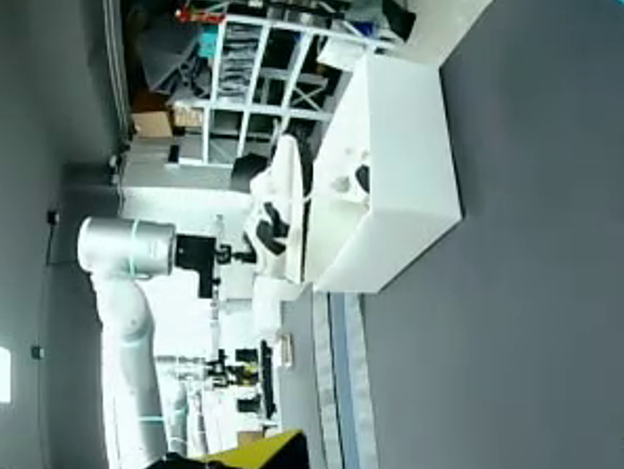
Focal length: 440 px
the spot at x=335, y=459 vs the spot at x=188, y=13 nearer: the spot at x=335, y=459
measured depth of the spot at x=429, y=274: 0.70 meters
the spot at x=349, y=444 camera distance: 1.21 meters
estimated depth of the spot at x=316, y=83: 4.45 meters
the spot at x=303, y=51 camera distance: 3.69 meters
